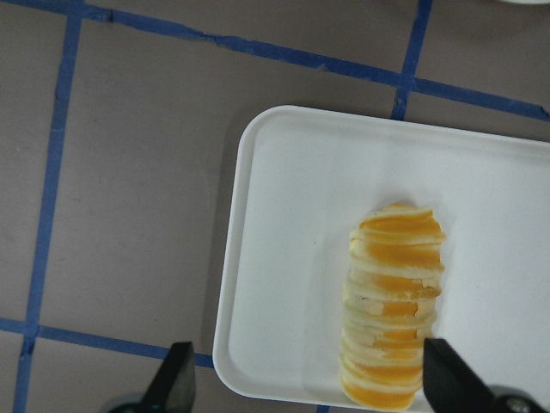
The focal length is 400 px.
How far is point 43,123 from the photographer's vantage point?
284 mm

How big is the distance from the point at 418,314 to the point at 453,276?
0.059 m

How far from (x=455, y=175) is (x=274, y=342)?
0.186 meters

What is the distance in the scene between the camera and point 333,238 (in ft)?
0.986

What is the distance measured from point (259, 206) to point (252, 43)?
115mm

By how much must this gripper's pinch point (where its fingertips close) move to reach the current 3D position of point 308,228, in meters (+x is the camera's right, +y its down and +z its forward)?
(0.012, -0.041, 0.139)

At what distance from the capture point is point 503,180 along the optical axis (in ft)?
0.976

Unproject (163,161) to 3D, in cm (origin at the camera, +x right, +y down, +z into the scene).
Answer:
(-8.2, -3.3, 29.0)

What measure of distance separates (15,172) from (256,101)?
18.2 centimetres

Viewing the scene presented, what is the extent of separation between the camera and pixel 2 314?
30.4cm

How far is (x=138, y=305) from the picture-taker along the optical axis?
1.003ft

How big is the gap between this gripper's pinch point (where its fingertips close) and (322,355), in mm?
166

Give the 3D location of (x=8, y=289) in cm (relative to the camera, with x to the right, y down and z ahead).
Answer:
(-20.4, 6.3, 30.1)

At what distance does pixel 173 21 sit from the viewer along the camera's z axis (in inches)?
10.88

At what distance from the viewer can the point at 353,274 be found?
27.9 cm

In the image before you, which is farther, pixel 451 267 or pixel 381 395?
pixel 451 267

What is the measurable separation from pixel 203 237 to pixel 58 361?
0.497 feet

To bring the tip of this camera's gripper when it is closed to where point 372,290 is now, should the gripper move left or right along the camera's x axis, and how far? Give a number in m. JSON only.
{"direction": "right", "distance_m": 0.052}

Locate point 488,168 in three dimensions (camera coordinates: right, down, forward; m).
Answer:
(0.157, -0.028, 0.296)

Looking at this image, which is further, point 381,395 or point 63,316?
point 63,316

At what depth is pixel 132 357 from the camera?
312 millimetres

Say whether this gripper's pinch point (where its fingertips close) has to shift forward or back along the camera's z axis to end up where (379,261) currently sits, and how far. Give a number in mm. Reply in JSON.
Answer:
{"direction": "forward", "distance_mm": 104}

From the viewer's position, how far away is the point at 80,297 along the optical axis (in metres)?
0.304

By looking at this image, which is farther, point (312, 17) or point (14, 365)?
point (14, 365)

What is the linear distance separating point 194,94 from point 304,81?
7.9cm
